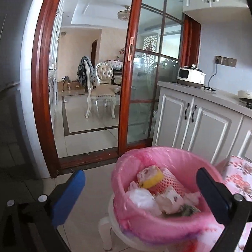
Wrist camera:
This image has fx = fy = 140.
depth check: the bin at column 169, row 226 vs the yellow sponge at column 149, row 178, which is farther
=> yellow sponge
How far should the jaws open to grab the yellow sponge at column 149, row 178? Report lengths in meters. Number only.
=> 0.066
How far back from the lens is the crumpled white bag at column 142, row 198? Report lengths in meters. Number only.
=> 0.240
